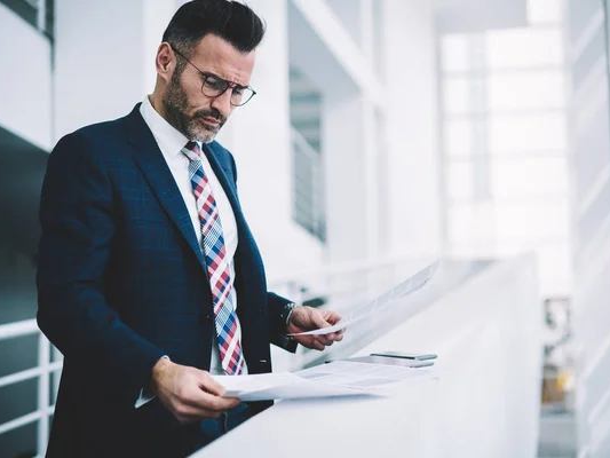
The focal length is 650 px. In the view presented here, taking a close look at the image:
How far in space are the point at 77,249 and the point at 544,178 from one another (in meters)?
11.5

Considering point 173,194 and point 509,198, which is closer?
point 173,194

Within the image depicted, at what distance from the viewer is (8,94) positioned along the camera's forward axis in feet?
7.07

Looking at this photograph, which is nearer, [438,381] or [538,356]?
[438,381]

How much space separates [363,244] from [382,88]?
77.6 inches

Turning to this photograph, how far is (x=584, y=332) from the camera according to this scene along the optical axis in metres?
2.50

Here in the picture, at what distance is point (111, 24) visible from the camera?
2.29 m

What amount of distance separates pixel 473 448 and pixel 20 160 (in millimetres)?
2205

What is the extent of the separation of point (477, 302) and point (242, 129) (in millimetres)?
1667

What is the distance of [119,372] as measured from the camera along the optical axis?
0.88m

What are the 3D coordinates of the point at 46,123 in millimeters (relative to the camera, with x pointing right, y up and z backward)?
(-928, 380, -2338)

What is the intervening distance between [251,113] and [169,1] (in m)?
0.77

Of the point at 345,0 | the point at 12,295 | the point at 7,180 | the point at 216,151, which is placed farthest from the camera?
the point at 345,0

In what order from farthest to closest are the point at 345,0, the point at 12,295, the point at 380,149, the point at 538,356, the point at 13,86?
the point at 380,149 > the point at 345,0 > the point at 538,356 > the point at 12,295 > the point at 13,86

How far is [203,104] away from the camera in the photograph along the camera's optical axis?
1.11 meters

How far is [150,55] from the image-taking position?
2299mm

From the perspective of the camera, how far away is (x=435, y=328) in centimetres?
137

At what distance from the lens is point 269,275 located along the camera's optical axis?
321 cm

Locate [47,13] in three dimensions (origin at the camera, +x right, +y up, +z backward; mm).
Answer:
(-1030, 863, -2607)

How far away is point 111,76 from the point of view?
7.52ft

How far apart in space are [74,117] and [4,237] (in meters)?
1.24

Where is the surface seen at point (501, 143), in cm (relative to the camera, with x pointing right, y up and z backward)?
(350, 152, -1165)

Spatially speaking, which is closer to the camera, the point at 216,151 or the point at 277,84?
the point at 216,151
